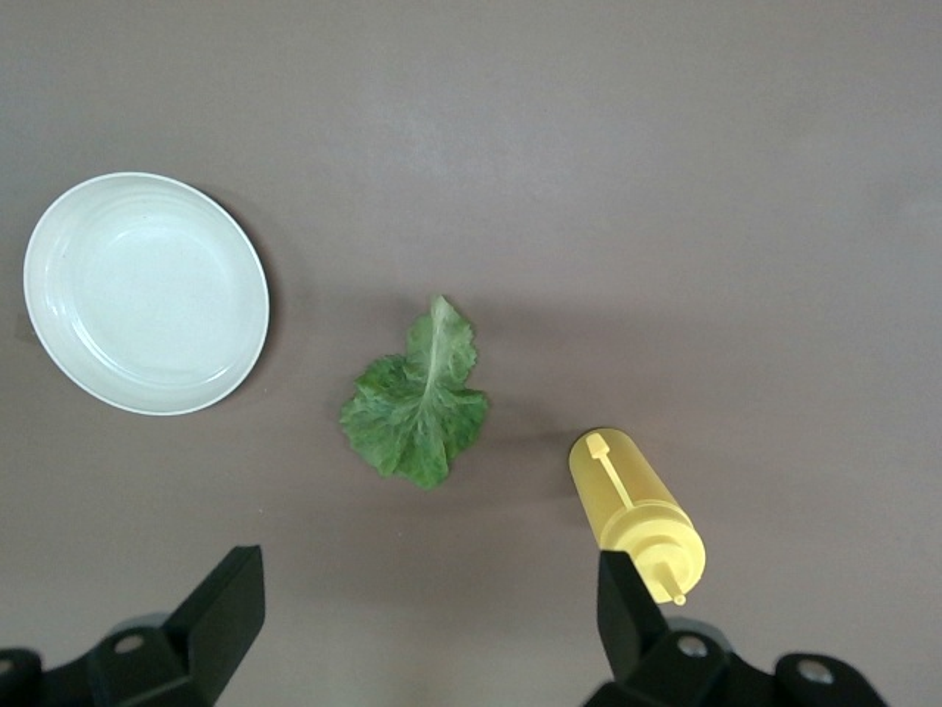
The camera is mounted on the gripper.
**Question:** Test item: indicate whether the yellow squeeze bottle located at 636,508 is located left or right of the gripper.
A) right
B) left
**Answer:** A

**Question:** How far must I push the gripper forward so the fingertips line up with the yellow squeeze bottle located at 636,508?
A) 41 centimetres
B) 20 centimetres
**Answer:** B

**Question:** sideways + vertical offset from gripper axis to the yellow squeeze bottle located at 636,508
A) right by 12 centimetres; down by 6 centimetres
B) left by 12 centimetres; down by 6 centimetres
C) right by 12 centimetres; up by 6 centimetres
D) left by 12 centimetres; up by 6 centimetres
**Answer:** A

